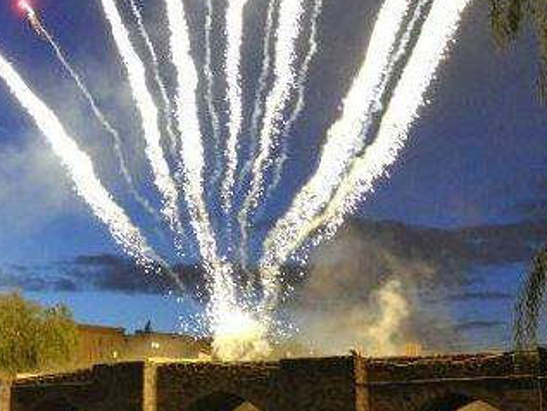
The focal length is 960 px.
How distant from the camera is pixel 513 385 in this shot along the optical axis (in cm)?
3675

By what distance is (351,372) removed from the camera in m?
40.1

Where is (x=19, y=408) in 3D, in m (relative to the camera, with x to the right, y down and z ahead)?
(-14.41, 11.61, 53.88)

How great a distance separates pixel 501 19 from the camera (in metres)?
10.4

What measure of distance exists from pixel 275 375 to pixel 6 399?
19.5 m

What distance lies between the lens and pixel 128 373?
47.3 m

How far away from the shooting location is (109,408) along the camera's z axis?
48143mm

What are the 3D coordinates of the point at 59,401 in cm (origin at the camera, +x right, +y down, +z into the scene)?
(-1200, 1106, 5347)

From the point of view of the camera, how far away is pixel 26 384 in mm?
53321

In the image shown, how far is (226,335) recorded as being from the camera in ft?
156

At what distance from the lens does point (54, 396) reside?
5175 cm

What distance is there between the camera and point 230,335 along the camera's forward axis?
4773 cm

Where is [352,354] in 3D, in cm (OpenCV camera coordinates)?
(310, 603, 4029)
